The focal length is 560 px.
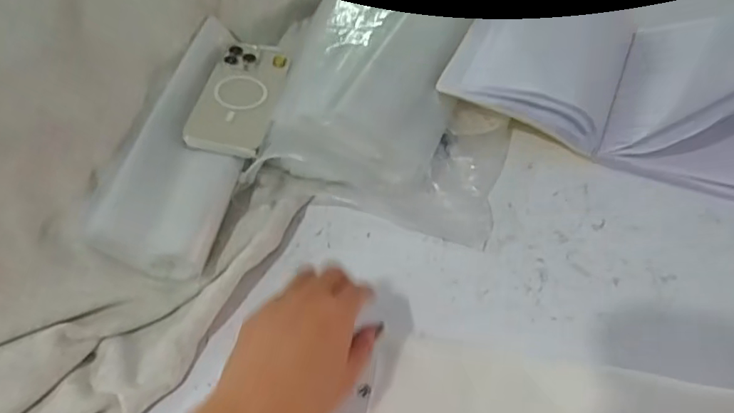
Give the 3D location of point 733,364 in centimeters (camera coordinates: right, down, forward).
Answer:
(27.6, 11.9, 42.3)

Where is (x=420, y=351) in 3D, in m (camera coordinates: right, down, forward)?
(0.041, 0.111, 0.430)

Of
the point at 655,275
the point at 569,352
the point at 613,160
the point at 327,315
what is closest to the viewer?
the point at 327,315

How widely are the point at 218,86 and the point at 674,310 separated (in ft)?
1.528

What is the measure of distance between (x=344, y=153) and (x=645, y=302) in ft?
0.945

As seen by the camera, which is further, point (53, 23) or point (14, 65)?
point (53, 23)

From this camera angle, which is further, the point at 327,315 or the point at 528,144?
the point at 528,144

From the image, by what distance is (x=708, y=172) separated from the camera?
54.0cm

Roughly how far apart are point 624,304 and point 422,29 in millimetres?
343

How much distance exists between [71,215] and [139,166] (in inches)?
2.70

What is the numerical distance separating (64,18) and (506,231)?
1.470 feet

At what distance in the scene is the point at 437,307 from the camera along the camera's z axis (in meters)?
0.468

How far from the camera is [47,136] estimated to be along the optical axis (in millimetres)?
458

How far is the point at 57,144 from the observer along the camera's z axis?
46.4 centimetres

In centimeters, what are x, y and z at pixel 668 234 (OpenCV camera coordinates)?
(26.7, 2.5, 49.7)

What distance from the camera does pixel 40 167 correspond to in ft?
1.492

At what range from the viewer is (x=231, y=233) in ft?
1.704

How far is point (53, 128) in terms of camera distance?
462 millimetres

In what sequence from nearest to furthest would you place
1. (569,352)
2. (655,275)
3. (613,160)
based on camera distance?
(569,352)
(655,275)
(613,160)

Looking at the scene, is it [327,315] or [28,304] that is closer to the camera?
[327,315]

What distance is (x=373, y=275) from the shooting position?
49.5 centimetres

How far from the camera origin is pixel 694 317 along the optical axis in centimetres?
44.9

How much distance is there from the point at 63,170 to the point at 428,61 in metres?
0.358
